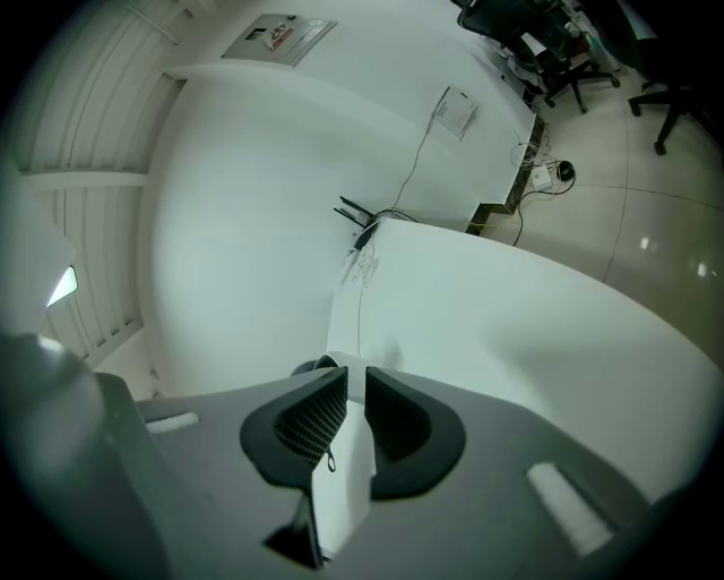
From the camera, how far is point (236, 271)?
107.9 cm or so.

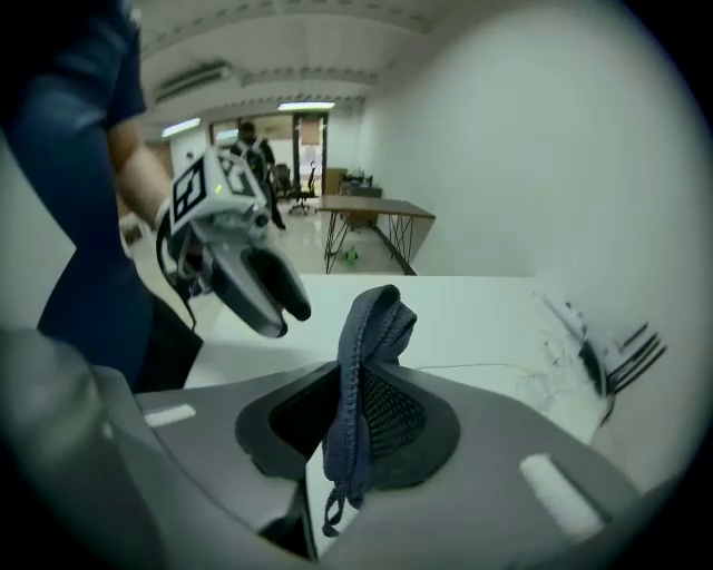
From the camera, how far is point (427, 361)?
27.5 cm or so.

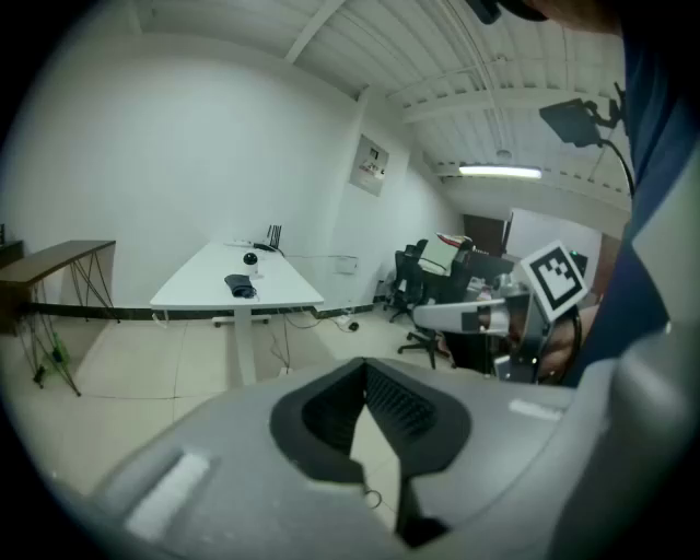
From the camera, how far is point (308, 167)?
143.6 cm or so.

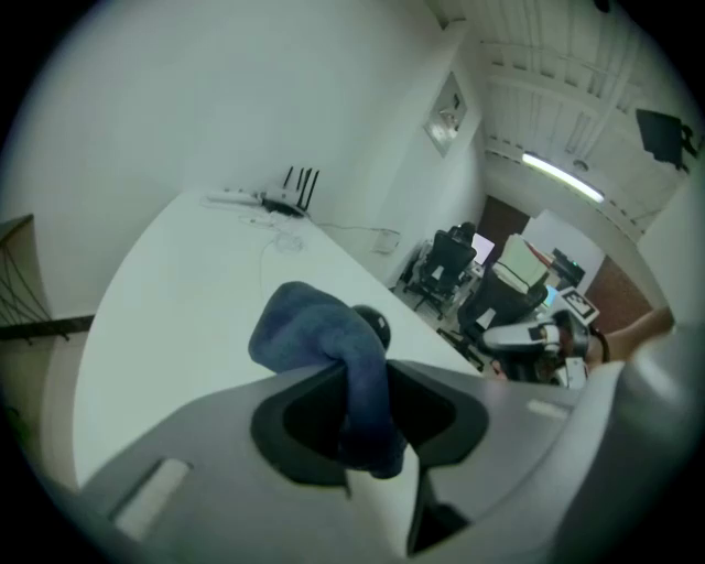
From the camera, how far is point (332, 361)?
10.0 cm or so.

